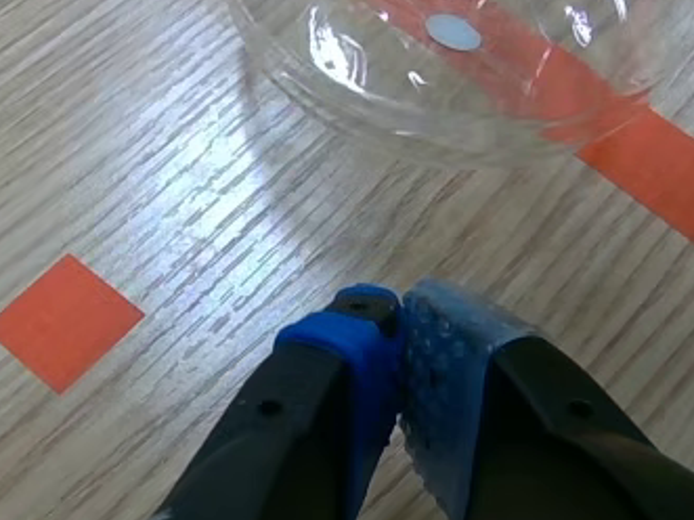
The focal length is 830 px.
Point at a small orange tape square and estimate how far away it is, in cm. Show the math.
Location: (70, 317)
Edges: (23, 364), (103, 284)
Apparent span = √((103 − 23)² + (364 − 284)²) = 113 px
Actual span ≈ 1.9 cm
Depth = focal length × actual span / apparent span = 830 × 1.9 / 113 = 14.0 cm
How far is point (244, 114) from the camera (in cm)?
16.4
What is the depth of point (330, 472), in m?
0.10
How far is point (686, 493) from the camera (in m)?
0.07
